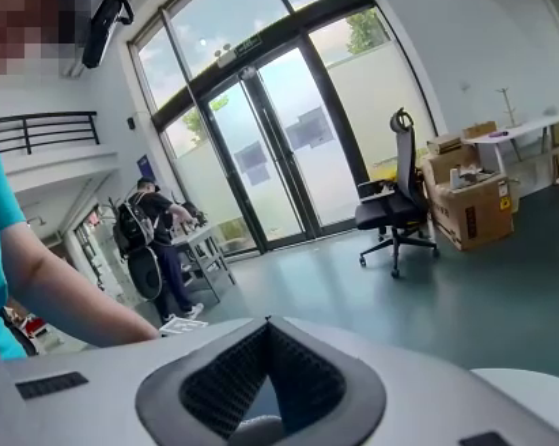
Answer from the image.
distance from camera to pixel [252, 140] (feet) = 8.6
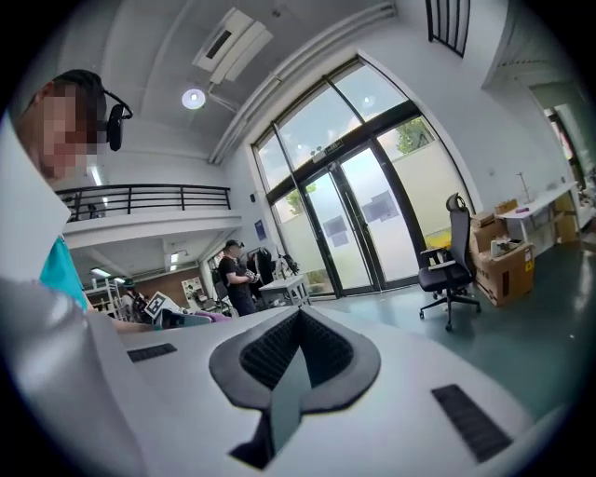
distance from camera to pixel [293, 266] (feet) = 9.2
